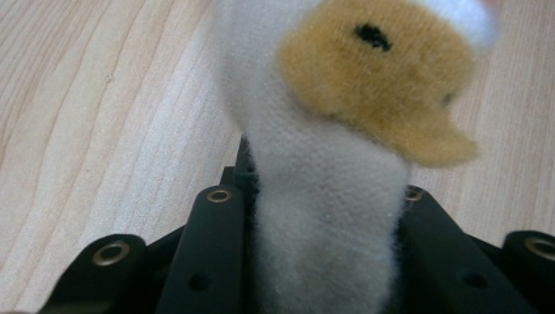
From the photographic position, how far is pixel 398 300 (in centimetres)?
6.7

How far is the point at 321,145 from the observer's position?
6.3cm

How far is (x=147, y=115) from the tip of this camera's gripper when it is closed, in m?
0.061

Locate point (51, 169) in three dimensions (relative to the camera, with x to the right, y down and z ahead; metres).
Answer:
(-0.089, 0.005, 0.110)

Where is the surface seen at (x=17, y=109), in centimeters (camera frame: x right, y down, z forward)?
(-10.8, -2.0, 11.8)

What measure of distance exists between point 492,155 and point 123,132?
0.150 metres

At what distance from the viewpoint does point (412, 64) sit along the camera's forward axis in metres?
0.056

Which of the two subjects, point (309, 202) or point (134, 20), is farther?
point (134, 20)

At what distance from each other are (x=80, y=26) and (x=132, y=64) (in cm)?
3.4

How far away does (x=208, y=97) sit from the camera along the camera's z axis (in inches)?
4.73

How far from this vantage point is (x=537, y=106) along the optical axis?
0.120m

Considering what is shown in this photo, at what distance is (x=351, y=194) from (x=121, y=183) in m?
0.090

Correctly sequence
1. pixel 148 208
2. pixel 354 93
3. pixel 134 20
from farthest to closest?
pixel 134 20
pixel 148 208
pixel 354 93

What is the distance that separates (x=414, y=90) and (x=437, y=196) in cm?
6.8

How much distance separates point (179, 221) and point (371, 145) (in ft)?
0.250

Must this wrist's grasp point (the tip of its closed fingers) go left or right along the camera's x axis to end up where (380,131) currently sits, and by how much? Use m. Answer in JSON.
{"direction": "right", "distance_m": 0.018}

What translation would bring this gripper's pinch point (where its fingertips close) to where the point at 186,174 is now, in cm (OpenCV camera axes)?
(-4.0, 1.1, 0.3)

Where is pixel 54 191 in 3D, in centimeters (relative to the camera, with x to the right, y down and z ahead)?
(-8.6, 1.3, 10.8)

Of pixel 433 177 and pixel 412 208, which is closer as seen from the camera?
pixel 412 208

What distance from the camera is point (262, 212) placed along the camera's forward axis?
0.075 metres

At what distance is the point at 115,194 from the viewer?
0.354ft

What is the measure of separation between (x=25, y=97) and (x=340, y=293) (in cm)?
14.4

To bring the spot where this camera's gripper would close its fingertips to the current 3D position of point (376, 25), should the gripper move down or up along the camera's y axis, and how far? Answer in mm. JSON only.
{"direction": "up", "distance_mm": 22}

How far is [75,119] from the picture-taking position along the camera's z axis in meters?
0.117

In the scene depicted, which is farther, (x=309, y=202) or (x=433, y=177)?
(x=433, y=177)

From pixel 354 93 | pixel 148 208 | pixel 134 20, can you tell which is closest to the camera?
pixel 354 93

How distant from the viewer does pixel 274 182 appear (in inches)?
2.81
